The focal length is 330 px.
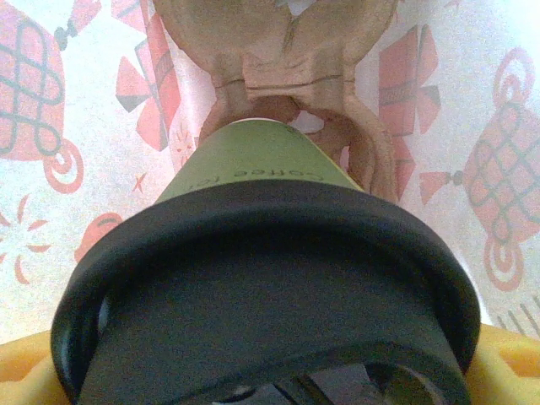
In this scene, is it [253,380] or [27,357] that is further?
[27,357]

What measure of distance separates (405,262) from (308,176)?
0.094ft

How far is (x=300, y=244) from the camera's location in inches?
2.42

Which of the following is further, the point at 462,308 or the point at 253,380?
the point at 462,308

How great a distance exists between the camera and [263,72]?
0.150 meters

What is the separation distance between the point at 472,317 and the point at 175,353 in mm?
59

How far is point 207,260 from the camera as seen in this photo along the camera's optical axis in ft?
0.198

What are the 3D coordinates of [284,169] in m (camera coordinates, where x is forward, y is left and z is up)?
(0.081, -0.004, 0.009)

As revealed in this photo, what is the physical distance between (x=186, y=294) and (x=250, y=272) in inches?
0.45

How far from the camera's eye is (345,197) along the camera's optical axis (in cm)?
6.2

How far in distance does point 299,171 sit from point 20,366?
71mm

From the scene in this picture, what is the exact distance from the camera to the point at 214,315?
0.171 ft

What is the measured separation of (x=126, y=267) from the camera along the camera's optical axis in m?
0.061

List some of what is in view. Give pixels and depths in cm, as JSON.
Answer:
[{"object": "black lid", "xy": [261, 287], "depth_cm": 5.5}, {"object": "takeout coffee", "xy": [254, 169], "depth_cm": 8.1}]

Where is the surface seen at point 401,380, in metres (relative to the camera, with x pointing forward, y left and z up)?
(0.064, -0.025, -0.034)

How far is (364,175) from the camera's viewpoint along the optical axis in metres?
0.172

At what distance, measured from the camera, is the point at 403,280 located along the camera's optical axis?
65 mm
